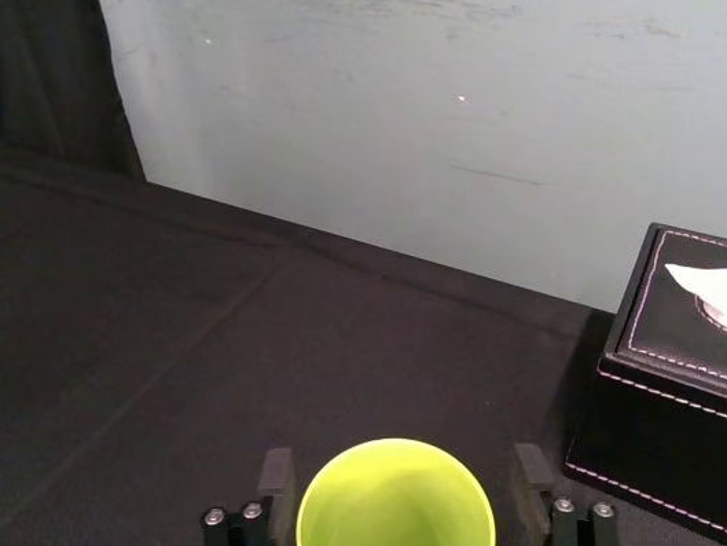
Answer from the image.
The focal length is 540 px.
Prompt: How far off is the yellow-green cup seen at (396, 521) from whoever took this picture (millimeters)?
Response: 217 millimeters

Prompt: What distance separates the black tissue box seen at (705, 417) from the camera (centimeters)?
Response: 22.5 centimeters

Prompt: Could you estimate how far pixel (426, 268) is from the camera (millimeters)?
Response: 449 millimeters

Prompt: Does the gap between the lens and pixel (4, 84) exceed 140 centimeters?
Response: no

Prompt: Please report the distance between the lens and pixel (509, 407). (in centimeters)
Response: 33.3 centimeters

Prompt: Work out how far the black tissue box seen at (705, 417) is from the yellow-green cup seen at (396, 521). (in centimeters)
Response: 13.8 centimeters

